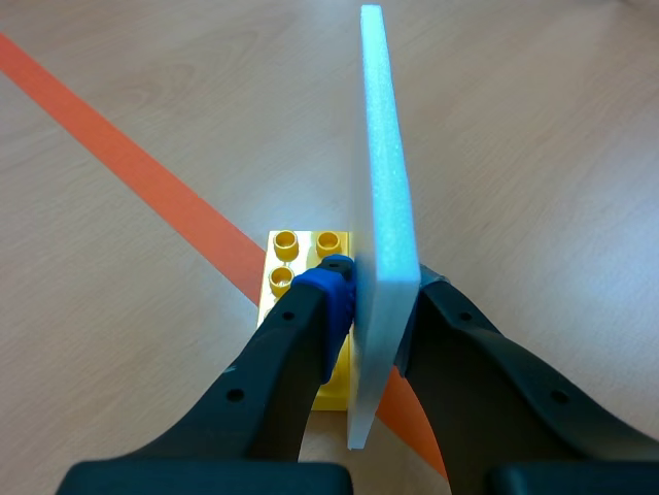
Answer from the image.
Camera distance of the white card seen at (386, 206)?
~7.2 cm
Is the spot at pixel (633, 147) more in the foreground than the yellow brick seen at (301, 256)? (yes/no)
no
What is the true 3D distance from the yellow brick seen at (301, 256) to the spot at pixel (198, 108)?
~13.0 cm
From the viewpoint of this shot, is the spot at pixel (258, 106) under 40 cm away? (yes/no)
yes
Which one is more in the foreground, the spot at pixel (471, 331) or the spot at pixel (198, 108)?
the spot at pixel (471, 331)
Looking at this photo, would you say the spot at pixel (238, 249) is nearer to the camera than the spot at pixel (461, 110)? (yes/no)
yes
